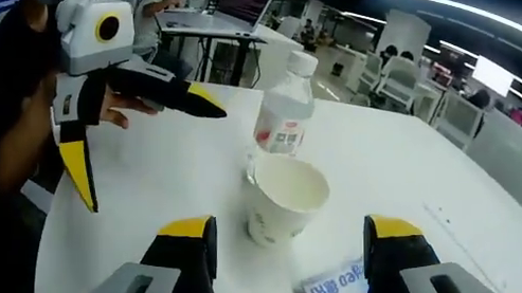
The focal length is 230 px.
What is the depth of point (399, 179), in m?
0.41
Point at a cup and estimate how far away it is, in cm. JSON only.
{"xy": [288, 188], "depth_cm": 19.2}
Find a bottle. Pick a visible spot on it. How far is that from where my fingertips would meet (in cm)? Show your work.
Where the fingertips would meet: pixel (305, 210), depth ≈ 12.8 cm
Bottle: pixel (288, 105), depth ≈ 23.7 cm
Ahead = object depth - fingertip depth = 23.7 - 12.8 = 10.9 cm
Right of the fingertips ≈ -1.0 cm
Down from the fingertips ≈ -7.0 cm
Straight-line distance = √(ahead² + right² + down²) = √(10.9² + (-1.0)² + (-7.0)²) = 13.0 cm
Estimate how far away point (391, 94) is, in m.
2.60
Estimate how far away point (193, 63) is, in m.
1.66
